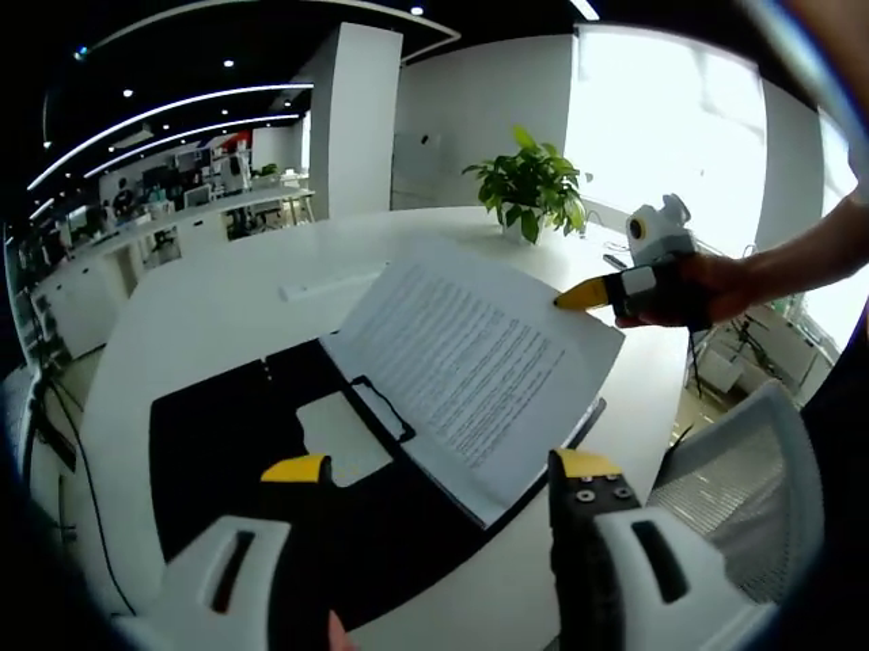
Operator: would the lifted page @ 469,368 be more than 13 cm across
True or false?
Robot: true
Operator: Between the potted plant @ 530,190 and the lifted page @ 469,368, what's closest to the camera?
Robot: the lifted page
